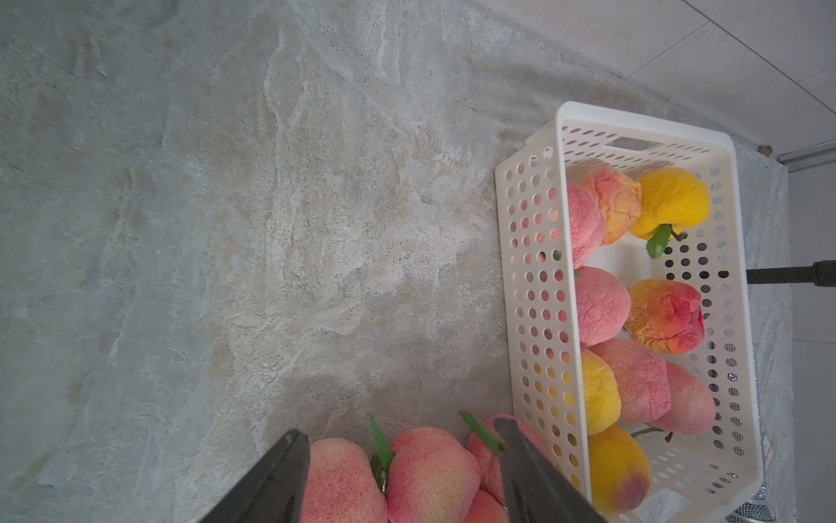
Swinging the camera to the right, is the orange-yellow peach at (616, 191) lost from view earlier or later than the middle of the current shot?
later

Suppose the picture is shown in a mirror. Does the white perforated basket at (709, 465) then appear on the right?
no

Would the orange-yellow peach at (616, 191) survive a crop that discards everything to the right of the gripper?
no

